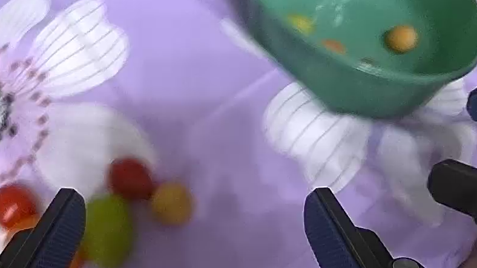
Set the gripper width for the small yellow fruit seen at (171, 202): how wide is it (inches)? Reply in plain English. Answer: Best guess: 1.0 inches.
